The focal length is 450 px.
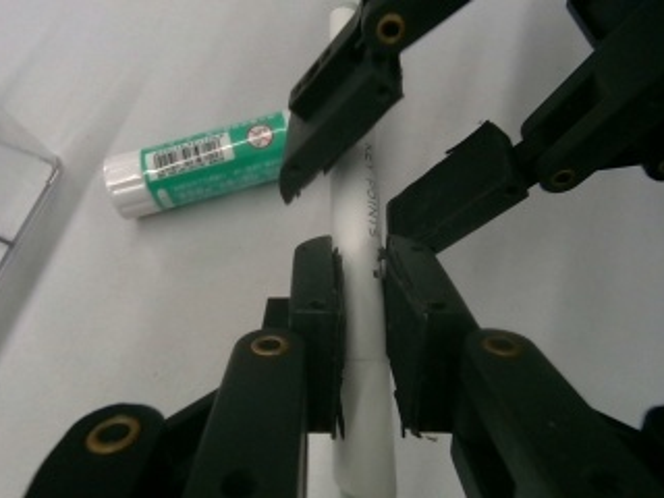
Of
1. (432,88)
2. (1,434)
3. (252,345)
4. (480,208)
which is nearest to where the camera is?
(252,345)

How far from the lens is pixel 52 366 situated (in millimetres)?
165

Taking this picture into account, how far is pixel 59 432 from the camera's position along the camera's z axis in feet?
0.52

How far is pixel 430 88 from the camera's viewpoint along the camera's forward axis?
20.4 cm

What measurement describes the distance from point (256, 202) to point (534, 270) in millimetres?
113

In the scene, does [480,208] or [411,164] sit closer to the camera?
[480,208]

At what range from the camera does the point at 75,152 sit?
0.638 ft

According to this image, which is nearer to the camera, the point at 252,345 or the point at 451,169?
the point at 252,345

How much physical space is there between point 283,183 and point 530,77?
0.16 m

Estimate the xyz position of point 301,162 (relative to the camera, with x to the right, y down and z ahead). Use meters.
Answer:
(-0.007, -0.019, 0.099)

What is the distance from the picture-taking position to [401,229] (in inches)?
5.23

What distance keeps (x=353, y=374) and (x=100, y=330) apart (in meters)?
0.12

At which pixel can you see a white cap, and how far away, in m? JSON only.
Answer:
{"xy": [127, 185], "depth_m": 0.163}

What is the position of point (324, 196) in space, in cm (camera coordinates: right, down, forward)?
(-0.3, -2.2, 18.7)

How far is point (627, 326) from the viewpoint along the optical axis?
0.555 feet

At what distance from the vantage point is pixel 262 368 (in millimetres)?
65

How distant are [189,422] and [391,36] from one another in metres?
0.08

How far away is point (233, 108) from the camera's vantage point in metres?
0.20
